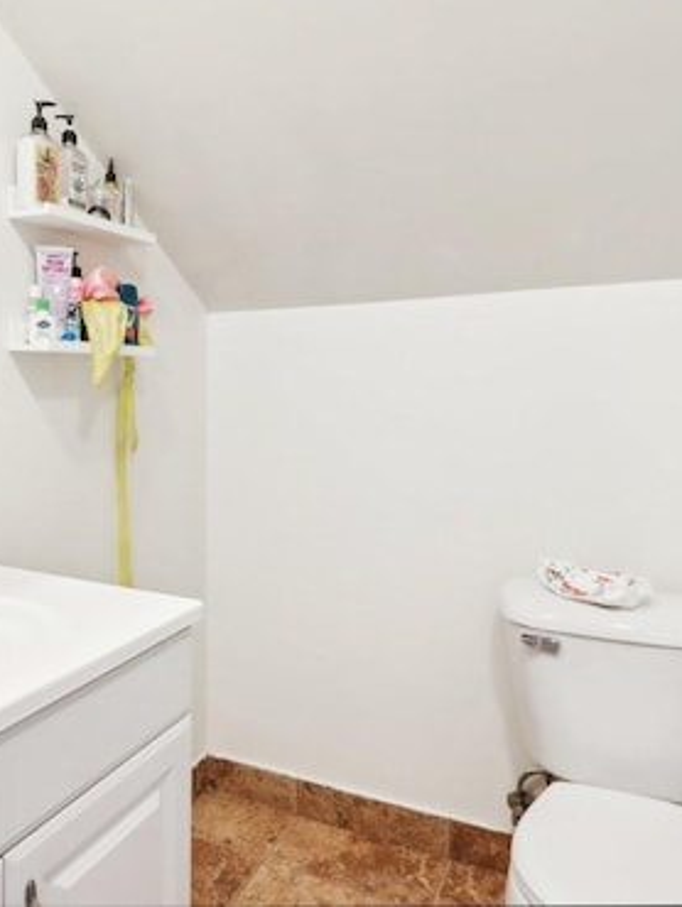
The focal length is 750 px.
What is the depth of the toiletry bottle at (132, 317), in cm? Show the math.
Edges: (127, 282), (131, 345)
Actual span ≈ 13.3 cm
Apparent span = √((131 - 127)² + (345 - 282)²) = 63 px
Distance from the camera = focal length · actual span / apparent span = 750 · 13.3 / 63 = 158.3 cm
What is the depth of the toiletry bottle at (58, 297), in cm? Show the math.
Edges: (54, 245), (59, 340)
Actual span ≈ 18.3 cm
Apparent span = √((59 - 54)² + (340 - 245)²) = 95 px
Distance from the camera = focal length · actual span / apparent span = 750 · 18.3 / 95 = 144.5 cm
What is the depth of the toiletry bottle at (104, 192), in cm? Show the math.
Edges: (113, 158), (95, 215)
Actual span ≈ 12.7 cm
Apparent span = √((113 - 95)² + (215 - 158)²) = 60 px
Distance from the camera = focal length · actual span / apparent span = 750 · 12.7 / 60 = 158.8 cm
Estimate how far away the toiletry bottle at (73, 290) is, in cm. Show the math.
Edges: (75, 250), (72, 342)
Actual span ≈ 18.0 cm
Apparent span = √((75 - 72)² + (342 - 250)²) = 92 px
Distance from the camera = focal length · actual span / apparent span = 750 · 18.0 / 92 = 146.7 cm
